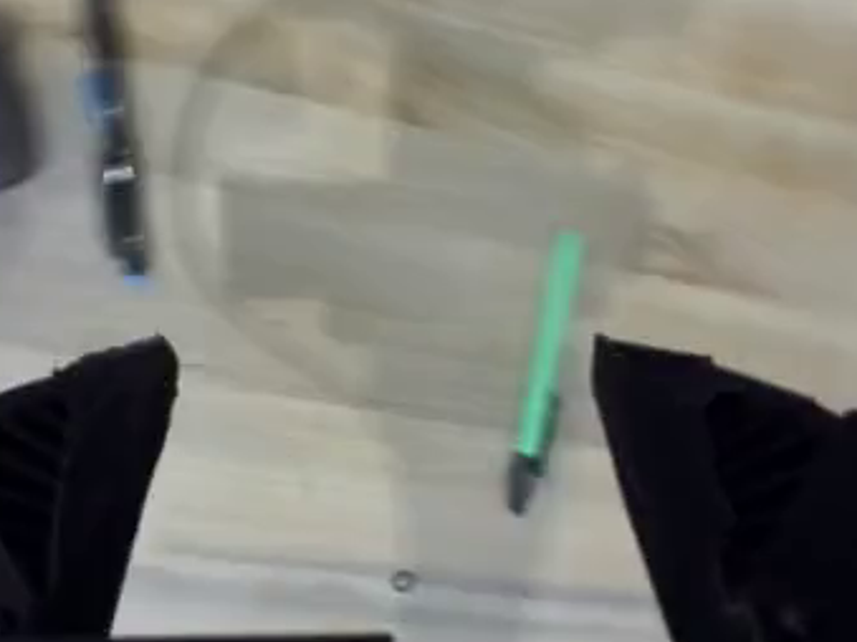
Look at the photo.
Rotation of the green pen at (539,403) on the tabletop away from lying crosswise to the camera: 81°
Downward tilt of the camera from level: 72°
